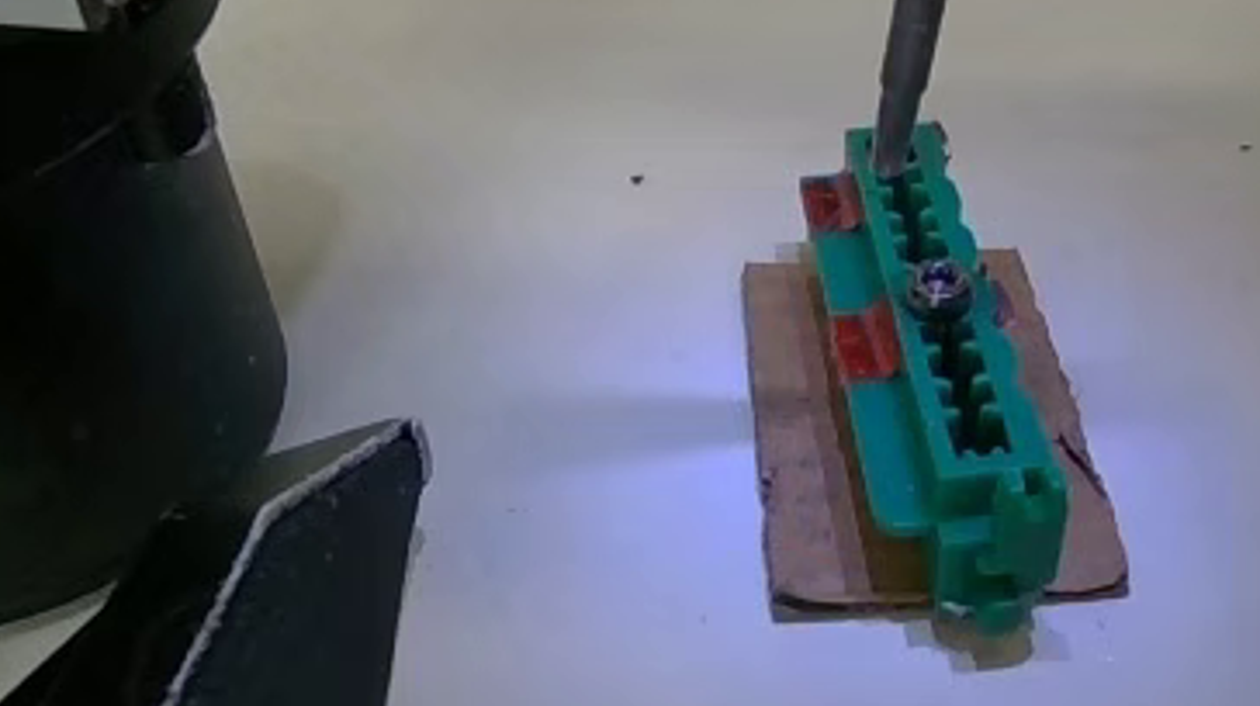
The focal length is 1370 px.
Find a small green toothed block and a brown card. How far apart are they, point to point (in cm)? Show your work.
Small green toothed block: at (964, 479), depth ≈ 9.6 cm
Brown card: at (832, 565), depth ≈ 10.6 cm
Gap in the image plane ≈ 1.2 cm
Depth gap = 10.6 - 9.6 = 1.0 cm
Distance = √(gap in the image plane² + depth gap²) = √(1.2² + 1.0²) = 1.6 cm
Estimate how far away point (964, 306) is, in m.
0.108
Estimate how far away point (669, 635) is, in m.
0.103
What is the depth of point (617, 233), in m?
0.137
